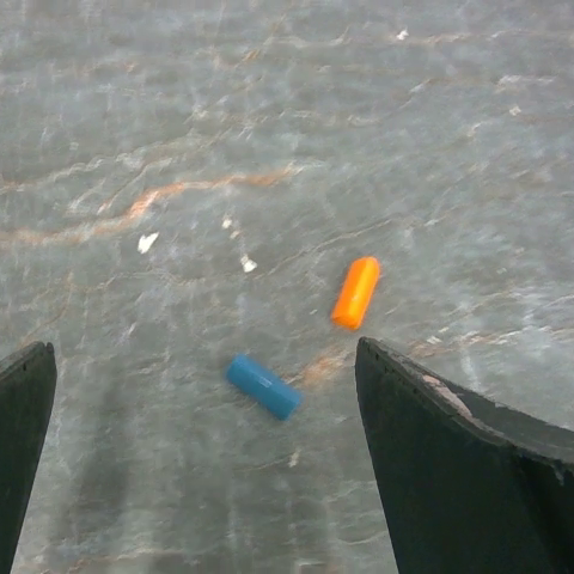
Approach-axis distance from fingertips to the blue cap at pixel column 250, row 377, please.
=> around 0.020 m
